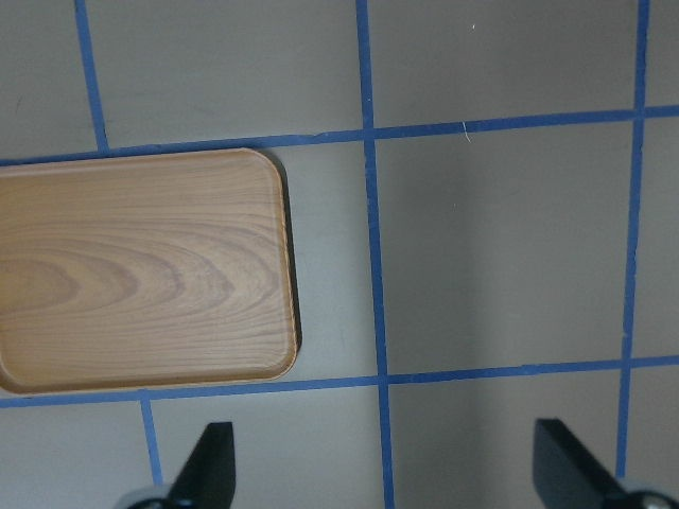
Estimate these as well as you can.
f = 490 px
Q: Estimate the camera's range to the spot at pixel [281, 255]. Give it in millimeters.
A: The depth is 465 mm.
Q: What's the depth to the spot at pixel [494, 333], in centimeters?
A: 48.1 cm or so.
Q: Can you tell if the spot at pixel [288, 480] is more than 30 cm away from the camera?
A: yes
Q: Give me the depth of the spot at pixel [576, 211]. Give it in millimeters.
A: Maybe 455 mm.
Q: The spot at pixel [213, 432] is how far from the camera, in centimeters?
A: The depth is 13.8 cm.
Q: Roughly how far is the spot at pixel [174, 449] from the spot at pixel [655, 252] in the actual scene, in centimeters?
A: It's about 51.6 cm.
